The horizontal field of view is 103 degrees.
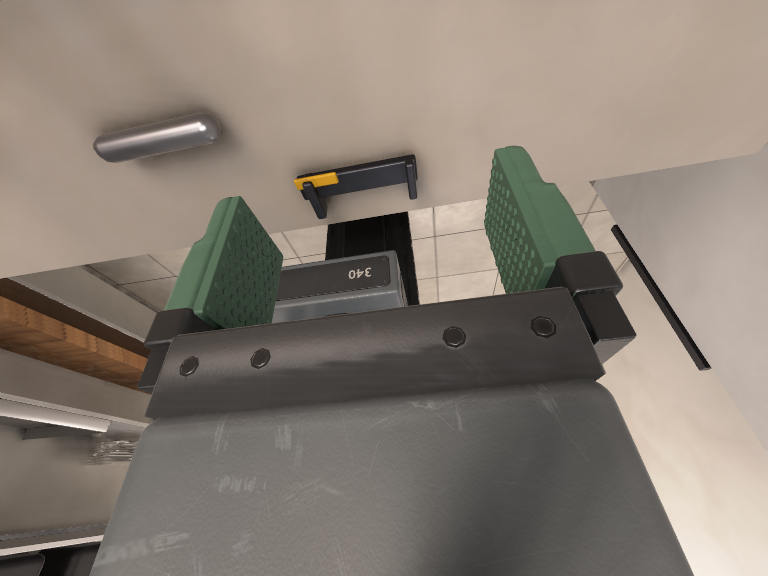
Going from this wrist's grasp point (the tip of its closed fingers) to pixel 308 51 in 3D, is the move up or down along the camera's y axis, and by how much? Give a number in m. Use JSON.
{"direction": "up", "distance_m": 0.168}

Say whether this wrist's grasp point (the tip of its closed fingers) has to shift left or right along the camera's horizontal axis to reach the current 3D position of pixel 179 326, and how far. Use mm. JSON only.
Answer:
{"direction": "left", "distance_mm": 52}

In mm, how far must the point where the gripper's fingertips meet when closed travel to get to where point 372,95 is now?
220

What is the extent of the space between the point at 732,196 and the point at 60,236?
54.86 inches

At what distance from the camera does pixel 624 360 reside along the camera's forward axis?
213.0 cm

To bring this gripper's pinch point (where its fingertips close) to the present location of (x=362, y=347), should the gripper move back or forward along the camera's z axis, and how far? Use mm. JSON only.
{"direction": "back", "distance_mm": 61}

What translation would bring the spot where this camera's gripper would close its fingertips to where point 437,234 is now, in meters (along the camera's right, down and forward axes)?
(0.301, -0.263, 1.551)

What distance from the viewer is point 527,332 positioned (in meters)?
0.061

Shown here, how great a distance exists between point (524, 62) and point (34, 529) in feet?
7.861

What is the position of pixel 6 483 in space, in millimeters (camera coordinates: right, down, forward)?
(-1615, 836, 1300)

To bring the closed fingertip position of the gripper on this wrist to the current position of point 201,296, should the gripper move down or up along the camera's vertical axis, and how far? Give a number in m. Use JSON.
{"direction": "down", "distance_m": 0.035}

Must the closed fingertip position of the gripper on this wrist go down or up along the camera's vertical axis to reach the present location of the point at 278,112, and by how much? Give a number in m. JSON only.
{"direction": "up", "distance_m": 0.139}

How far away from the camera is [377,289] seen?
43.7 cm

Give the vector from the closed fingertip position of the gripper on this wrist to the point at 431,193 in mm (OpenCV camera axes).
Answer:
(66, -88, 260)

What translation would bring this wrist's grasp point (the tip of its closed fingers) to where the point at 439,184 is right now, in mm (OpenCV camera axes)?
(74, -96, 249)

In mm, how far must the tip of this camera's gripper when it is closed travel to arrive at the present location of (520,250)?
62

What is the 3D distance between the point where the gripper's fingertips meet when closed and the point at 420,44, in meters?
0.219

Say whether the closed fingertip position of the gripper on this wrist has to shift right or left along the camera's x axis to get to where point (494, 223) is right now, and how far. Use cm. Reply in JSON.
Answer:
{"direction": "right", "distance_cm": 4.7}

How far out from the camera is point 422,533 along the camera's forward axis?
4.6cm

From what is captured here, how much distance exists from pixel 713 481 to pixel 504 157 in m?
2.417
